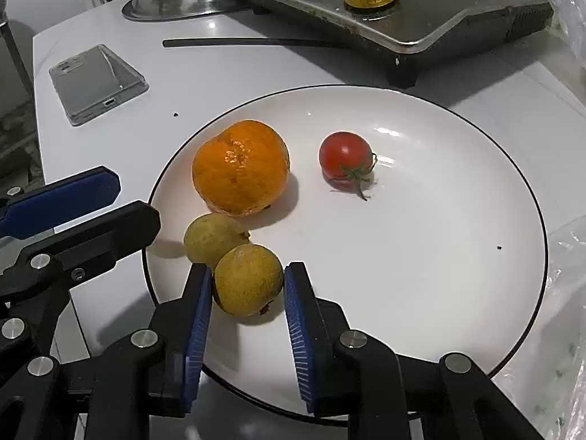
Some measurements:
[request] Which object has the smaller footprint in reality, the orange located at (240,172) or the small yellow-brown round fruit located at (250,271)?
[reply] small yellow-brown round fruit
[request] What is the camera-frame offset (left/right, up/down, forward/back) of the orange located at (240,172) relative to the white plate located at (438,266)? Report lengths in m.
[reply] left 0.088, up 0.042, forward 0.007
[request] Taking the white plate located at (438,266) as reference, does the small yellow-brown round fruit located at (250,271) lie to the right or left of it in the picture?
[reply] left
